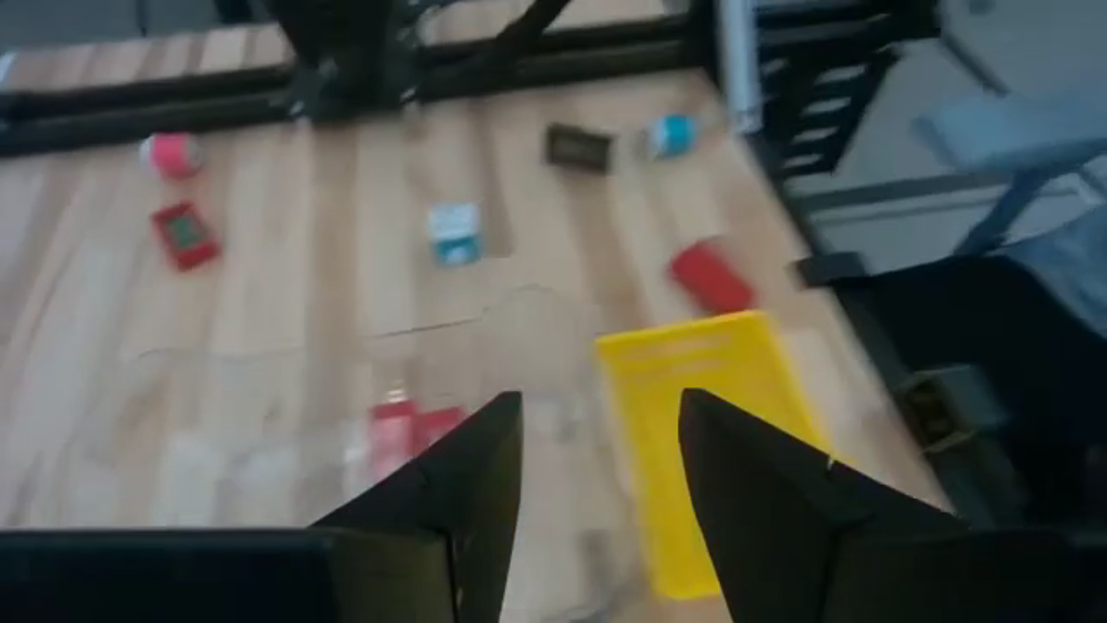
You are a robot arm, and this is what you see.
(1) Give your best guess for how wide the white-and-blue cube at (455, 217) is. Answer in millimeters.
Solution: Somewhere near 39 mm.
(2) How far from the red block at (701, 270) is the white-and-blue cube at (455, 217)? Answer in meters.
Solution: About 0.198 m apart.
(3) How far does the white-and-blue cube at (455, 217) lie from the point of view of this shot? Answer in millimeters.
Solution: The white-and-blue cube at (455, 217) sits about 443 mm away.
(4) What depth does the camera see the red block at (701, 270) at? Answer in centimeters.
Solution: 44.1 cm from the camera.
